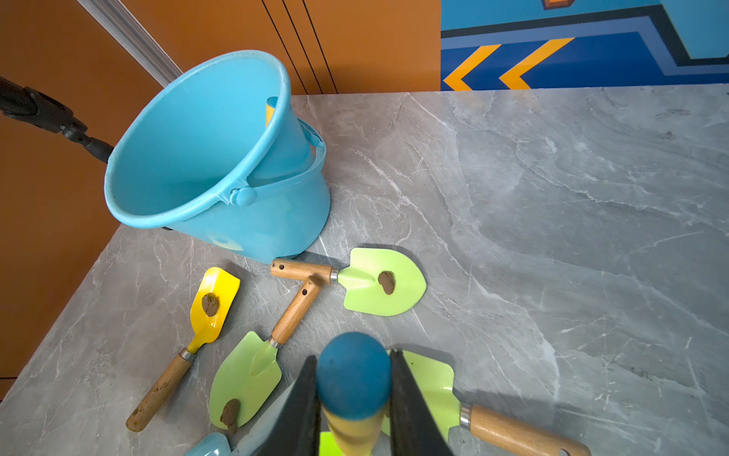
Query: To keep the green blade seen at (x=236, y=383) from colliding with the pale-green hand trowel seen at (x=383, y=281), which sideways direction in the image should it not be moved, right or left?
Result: right
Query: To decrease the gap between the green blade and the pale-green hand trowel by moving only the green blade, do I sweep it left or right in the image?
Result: right
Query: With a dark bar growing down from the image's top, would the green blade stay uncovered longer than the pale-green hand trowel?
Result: yes
